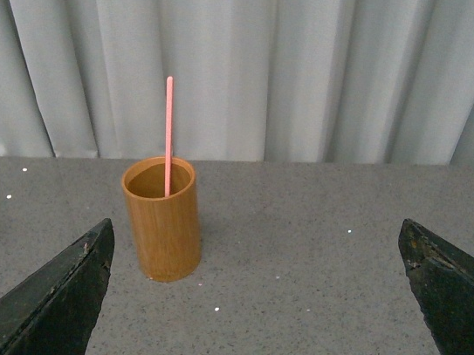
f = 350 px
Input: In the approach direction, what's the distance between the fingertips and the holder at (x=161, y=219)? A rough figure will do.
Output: Approximately 8 in.
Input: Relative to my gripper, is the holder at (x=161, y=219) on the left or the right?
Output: It's left for the holder at (x=161, y=219).
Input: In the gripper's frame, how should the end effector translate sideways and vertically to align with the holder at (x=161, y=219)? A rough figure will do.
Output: Go 3 in to the left and 7 in down.
